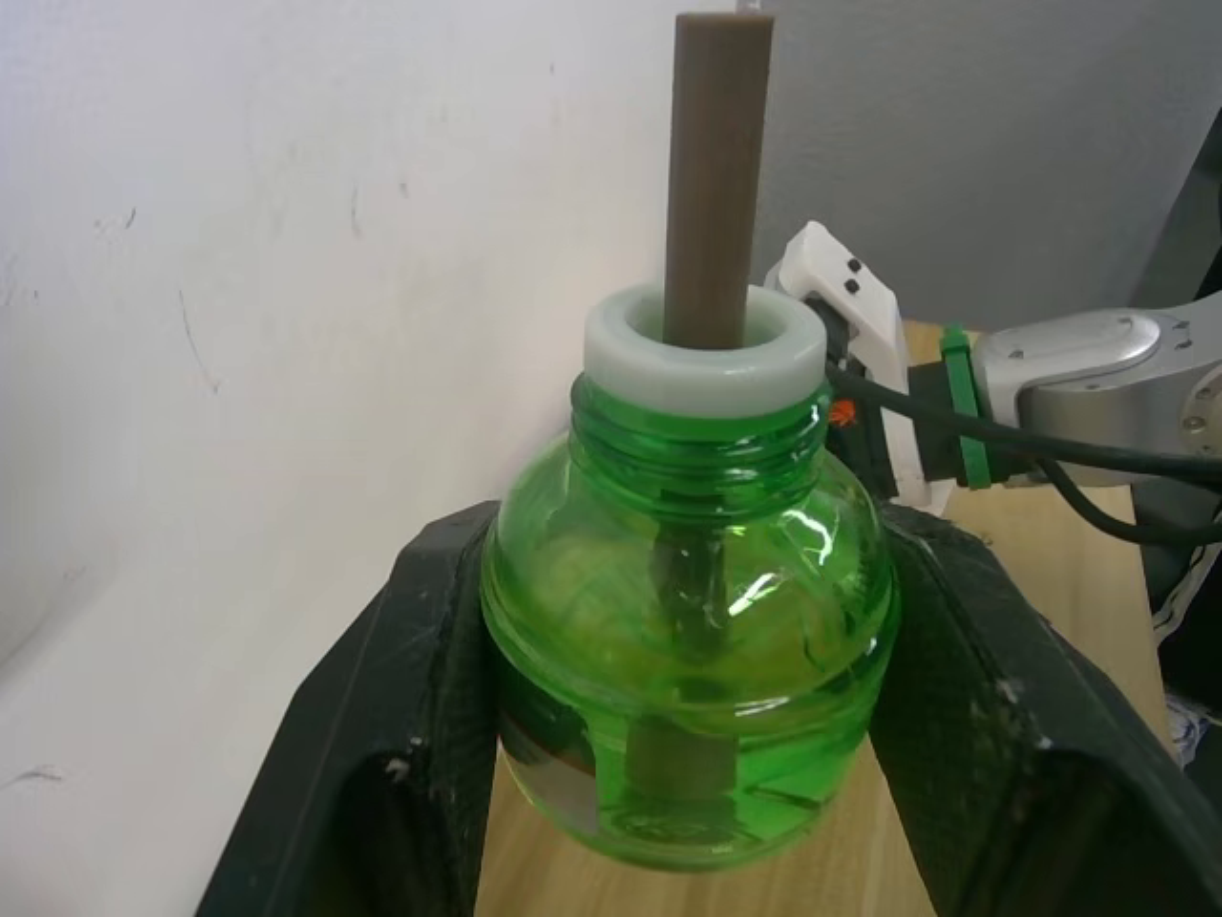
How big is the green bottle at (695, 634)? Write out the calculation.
Real span ≈ 5.9 cm
Edges: (649, 288), (726, 865)
Span in pixels = sqrt((726 - 649)^2 + (865 - 288)^2) = 582 px
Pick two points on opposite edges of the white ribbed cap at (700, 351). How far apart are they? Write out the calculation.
Real span ≈ 2.1 cm
Edges: (584, 349), (823, 354)
Span in pixels = sqrt((823 - 584)^2 + (354 - 349)^2) = 239 px
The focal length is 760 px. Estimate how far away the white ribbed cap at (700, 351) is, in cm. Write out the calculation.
Distance = focal length * real span / span in pixels = 760 * 2.1 / 239 = 6.7 cm
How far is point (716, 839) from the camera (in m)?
0.075
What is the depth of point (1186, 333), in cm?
24.2
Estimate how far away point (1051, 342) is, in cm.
25.7
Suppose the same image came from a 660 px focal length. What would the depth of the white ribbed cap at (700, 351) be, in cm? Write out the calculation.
Distance = focal length * real span / span in pixels = 660 * 2.1 / 239 = 5.8 cm
